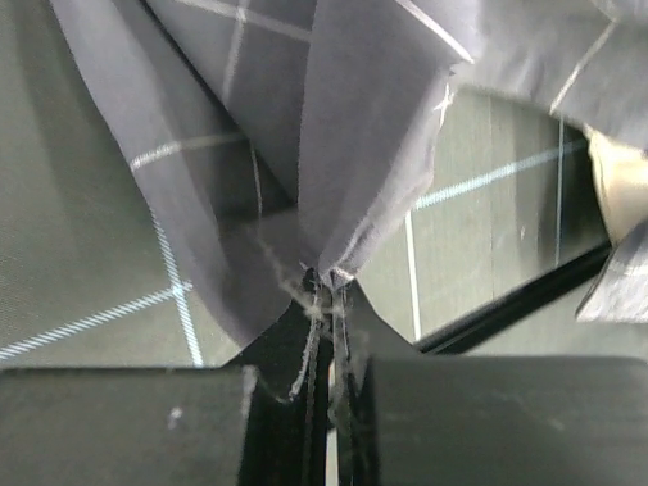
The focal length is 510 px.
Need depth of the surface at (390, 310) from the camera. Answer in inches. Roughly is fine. 9
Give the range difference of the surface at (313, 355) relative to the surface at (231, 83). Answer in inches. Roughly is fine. -3
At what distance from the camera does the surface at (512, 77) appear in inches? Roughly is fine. 8
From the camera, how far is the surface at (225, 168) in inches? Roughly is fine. 7
